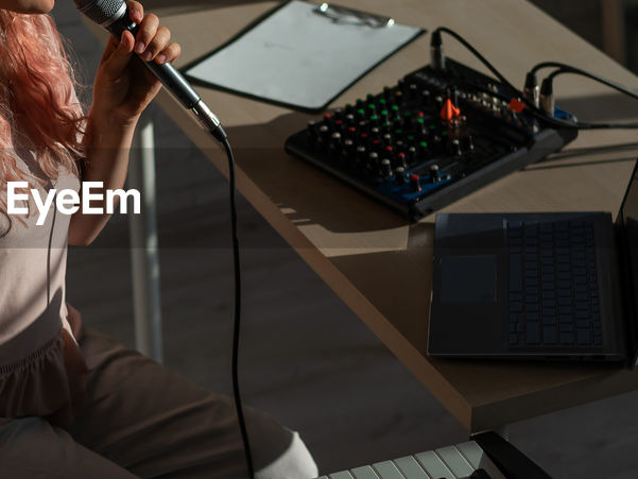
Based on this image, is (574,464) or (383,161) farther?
(574,464)

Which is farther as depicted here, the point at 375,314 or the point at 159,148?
the point at 159,148

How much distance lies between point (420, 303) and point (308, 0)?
2.62 feet

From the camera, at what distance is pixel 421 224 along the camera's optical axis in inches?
64.7

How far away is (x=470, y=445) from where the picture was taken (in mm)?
1348

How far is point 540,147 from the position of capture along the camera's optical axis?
176 centimetres

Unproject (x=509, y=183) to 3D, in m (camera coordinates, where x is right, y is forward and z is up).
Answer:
(0.24, 1.71, 0.07)

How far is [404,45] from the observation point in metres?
2.01

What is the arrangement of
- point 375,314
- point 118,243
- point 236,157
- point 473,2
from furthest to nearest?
point 118,243
point 473,2
point 236,157
point 375,314

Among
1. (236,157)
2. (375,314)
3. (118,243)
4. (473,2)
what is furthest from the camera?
(118,243)

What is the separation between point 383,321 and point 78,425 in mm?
450

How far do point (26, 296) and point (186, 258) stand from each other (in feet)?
4.75

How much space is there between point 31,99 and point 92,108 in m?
0.11

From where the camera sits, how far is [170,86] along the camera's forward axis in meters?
1.57

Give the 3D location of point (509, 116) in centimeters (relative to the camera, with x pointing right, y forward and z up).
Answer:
(24, 177, 16)

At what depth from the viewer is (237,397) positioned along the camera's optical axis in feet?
5.46

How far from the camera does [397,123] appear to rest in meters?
1.74

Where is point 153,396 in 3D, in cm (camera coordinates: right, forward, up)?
(-21, 172, -20)

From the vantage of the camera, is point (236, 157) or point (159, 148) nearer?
point (236, 157)

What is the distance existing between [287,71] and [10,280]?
583 mm

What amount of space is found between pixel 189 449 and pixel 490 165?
1.70ft

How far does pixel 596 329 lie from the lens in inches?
56.2

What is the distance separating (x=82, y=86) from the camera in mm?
1758
